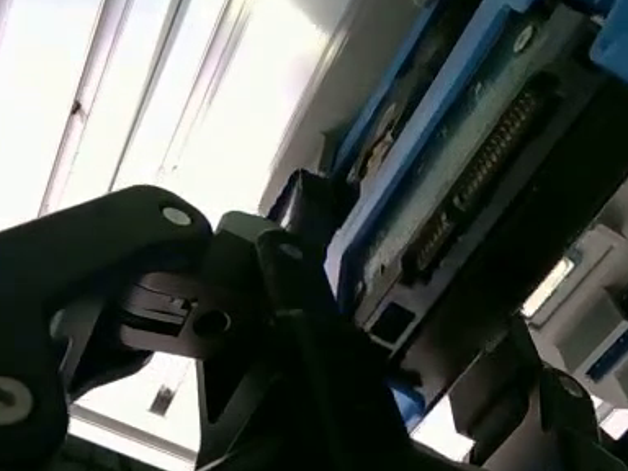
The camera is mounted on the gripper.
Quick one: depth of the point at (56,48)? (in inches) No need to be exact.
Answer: 10in
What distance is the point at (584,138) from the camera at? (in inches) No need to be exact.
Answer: 4in
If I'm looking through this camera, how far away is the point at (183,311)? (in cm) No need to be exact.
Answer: 10cm
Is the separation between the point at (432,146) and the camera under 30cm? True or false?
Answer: true
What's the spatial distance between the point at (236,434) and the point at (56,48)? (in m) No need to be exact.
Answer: 0.21m
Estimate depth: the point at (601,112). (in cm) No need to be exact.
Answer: 9cm
